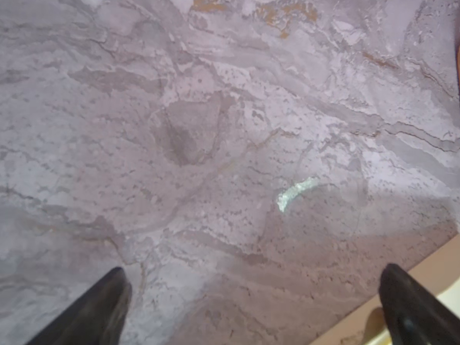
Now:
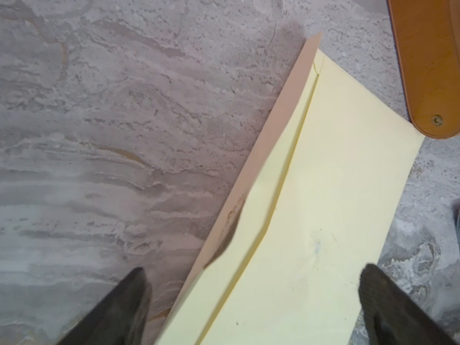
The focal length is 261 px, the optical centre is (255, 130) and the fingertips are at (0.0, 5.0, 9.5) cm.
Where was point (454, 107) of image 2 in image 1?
out of view
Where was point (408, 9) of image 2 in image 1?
out of view
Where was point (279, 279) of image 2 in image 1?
out of view
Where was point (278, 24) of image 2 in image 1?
[362, 212]
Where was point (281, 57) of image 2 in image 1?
[362, 250]
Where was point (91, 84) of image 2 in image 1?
[168, 308]
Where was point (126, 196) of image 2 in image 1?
out of view
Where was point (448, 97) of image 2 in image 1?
out of view
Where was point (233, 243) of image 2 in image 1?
out of view
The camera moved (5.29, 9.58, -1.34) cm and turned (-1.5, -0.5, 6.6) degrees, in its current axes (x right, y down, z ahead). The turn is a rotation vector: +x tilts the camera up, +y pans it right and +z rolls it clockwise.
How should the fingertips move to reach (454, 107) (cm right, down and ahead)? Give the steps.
Same point in image 1: out of view, so can't triangulate
Depth ≈ 16.0 cm
Right of the camera = (x − centre x) × depth ÷ focal length = (454 − 255) × 16.0 ÷ 261 = 12.2 cm
Down from the camera = (y − centre y) × depth ÷ focal length = (107 − 130) × 16.0 ÷ 261 = -1.4 cm
From the fingertips = (right, down, depth) − fingertips = (12.2, -1.4, 16.0) − (0.0, 5.0, 9.5) = (12.2, -6.4, 6.5) cm
Between the fingers? no
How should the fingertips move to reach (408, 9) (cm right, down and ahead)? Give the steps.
Same point in image 1: out of view, so can't triangulate
Depth ≈ 17.7 cm
Right of the camera ≈ 10.4 cm
Down from the camera ≈ -7.7 cm
From the fingertips = (right, down, depth) − fingertips = (10.4, -7.7, 17.7) − (0.0, 5.0, 9.5) = (10.4, -12.7, 8.2) cm
Between the fingers? no
